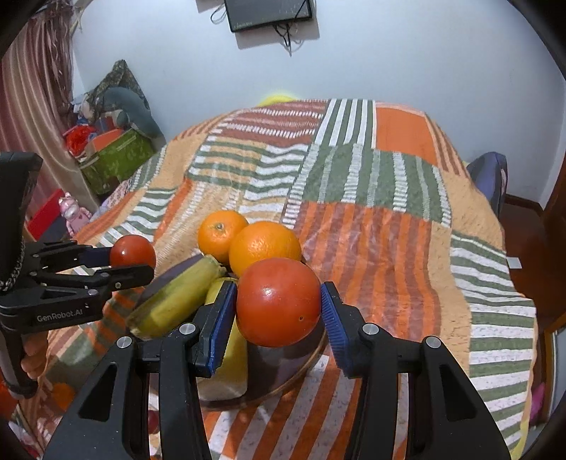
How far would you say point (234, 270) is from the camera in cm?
19.8

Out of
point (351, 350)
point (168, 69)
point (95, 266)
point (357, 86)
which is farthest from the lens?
point (168, 69)

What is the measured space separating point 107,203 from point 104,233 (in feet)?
2.38

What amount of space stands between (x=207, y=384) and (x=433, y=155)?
41.6 centimetres

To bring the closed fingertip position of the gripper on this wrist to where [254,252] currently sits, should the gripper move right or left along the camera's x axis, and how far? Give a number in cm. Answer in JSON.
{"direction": "left", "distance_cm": 2.0}

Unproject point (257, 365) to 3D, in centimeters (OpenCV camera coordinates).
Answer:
(-1.4, 9.4, 13.7)

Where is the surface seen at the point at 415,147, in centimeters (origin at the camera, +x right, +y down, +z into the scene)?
(23.0, -14.5, 29.0)

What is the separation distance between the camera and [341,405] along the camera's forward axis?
0.11m

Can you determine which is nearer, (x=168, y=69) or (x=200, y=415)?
(x=200, y=415)

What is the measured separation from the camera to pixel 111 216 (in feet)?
1.19

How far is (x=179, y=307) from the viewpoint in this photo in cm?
16.9

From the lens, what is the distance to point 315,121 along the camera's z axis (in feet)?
1.21

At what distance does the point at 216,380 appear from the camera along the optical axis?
0.10 m

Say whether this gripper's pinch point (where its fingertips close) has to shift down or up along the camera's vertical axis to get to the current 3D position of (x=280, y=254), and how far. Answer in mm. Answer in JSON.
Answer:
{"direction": "up", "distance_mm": 20}

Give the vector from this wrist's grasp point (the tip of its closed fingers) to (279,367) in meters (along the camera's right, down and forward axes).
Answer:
(0.001, 0.055, 0.003)

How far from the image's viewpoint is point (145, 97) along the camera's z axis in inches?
42.39

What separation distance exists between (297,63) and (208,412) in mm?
1207

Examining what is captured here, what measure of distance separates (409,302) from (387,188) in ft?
0.49

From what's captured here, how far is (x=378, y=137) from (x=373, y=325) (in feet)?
1.10

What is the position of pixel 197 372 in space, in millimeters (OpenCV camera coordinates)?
(-28, 48, 62)

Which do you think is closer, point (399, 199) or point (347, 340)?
point (347, 340)

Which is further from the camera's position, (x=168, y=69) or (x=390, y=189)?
(x=168, y=69)

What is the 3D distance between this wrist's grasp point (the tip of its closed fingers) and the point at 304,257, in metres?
0.11

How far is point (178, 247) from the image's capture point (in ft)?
0.86

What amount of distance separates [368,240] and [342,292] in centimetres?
7.3

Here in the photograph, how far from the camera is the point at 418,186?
9.31 inches

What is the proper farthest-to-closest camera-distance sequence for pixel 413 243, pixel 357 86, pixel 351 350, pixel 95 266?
pixel 357 86, pixel 413 243, pixel 95 266, pixel 351 350
